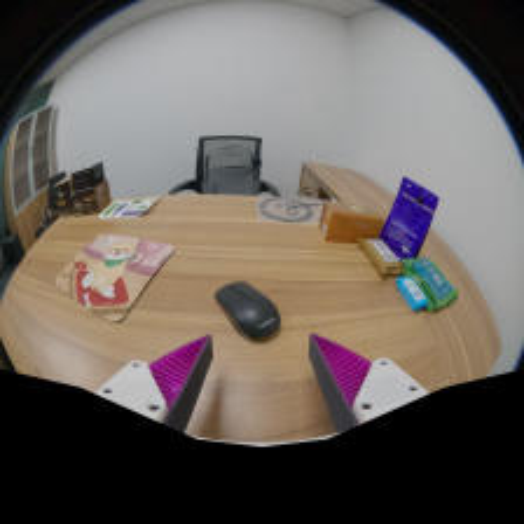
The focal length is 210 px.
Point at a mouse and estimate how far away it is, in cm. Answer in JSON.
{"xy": [249, 312], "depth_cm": 25.8}
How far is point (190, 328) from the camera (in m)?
0.260
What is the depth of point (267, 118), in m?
1.362
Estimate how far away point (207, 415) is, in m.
0.170
